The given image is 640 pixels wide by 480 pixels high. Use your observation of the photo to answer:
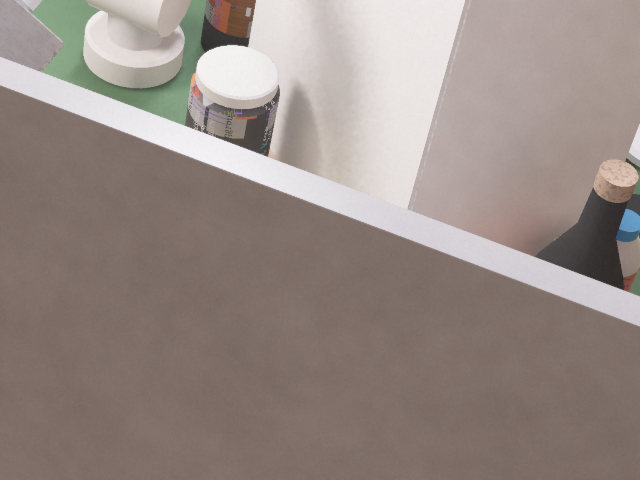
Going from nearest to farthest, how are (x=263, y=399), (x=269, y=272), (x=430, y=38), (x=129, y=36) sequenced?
(x=269, y=272), (x=263, y=399), (x=430, y=38), (x=129, y=36)

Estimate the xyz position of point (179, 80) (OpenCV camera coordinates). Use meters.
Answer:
(-0.144, -0.163, 1.733)

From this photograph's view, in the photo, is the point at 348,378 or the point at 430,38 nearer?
the point at 348,378

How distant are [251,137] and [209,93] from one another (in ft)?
0.195

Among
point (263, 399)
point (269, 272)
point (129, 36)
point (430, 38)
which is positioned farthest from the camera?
point (129, 36)

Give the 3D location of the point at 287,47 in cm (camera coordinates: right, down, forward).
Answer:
(-3.1, -18.2, 159.7)

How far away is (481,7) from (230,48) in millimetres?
369

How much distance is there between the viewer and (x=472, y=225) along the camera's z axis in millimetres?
1437

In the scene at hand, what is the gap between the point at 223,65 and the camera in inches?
60.63

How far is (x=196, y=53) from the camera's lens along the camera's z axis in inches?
69.59

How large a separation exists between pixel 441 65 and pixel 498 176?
14.4 centimetres

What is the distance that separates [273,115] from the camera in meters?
1.553

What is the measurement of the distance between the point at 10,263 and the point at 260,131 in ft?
2.017

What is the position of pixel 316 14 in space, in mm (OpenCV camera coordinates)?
(-3, -202, 1517)

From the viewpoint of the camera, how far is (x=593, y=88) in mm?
1363

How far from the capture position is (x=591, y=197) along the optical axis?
1.289m

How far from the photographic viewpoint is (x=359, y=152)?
1471 mm

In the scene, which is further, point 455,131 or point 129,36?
point 129,36

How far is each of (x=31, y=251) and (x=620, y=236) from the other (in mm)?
716

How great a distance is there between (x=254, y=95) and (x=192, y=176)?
0.662 m

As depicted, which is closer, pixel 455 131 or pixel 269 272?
pixel 269 272

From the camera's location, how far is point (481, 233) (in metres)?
1.449

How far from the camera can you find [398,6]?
135.2 cm
